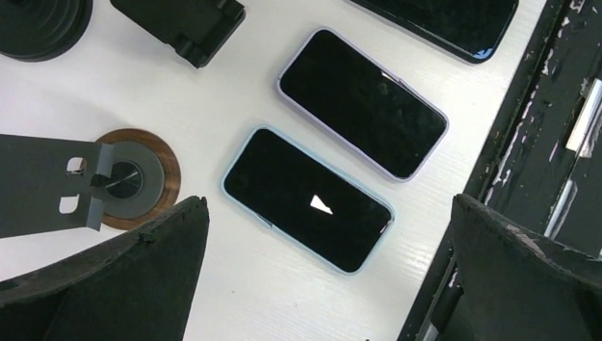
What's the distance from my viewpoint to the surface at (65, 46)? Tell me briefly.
Around 15.5 inches.
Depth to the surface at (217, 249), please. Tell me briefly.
About 15.5 inches.
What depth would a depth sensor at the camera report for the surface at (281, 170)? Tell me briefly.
Roughly 14.7 inches.
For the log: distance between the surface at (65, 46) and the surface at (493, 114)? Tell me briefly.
~15.7 inches
